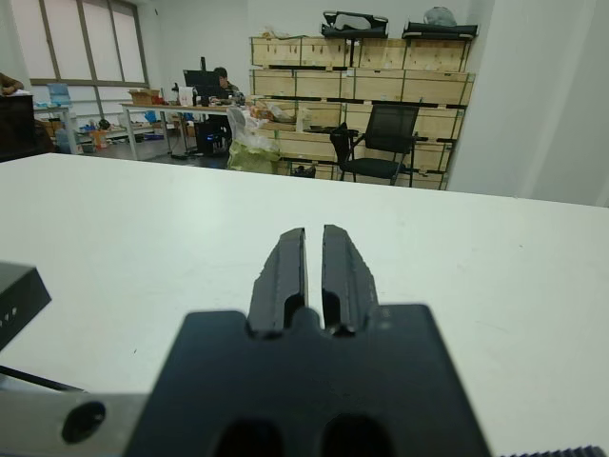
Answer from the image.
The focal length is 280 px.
Question: I'd like to know how much farther point [95, 55] is than point [411, 168] from where the camera is.
a. 0.87 m
b. 5.80 m
c. 3.08 m
d. 1.64 m
Answer: d

Question: I'd like to know how much farther point [540, 103] is than point [96, 253] from where the camera is.
a. 1.64 m
b. 0.80 m
Answer: a

Question: I'd like to know how much farther point [547, 166] is than point [540, 227] from where the camera is.
a. 1.64 m
b. 3.12 m
Answer: a

Question: the depth at point [273, 40]?
a. 2.52 m
b. 5.08 m
Answer: a

